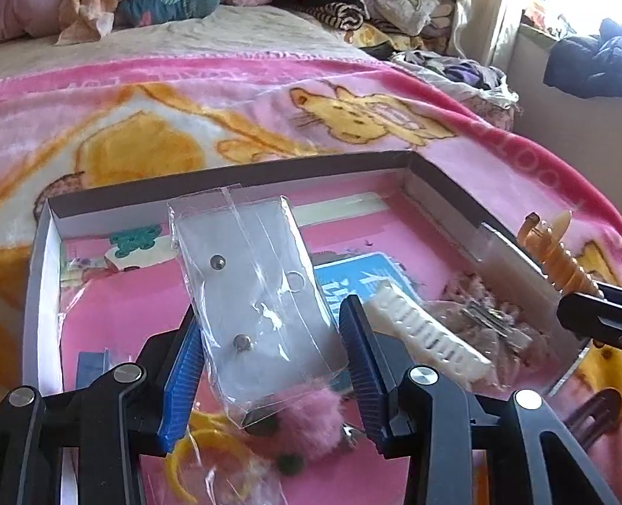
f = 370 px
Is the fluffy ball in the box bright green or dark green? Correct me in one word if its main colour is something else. Pink
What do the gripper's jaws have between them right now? A grey card in clear plastic
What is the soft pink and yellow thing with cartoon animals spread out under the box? A blanket
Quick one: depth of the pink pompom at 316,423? ~13.3 cm
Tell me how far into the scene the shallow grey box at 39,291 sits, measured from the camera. ~15.0 cm
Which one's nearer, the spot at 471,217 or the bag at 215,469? the bag at 215,469
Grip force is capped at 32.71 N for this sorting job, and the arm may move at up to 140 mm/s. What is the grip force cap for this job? 32.71 N
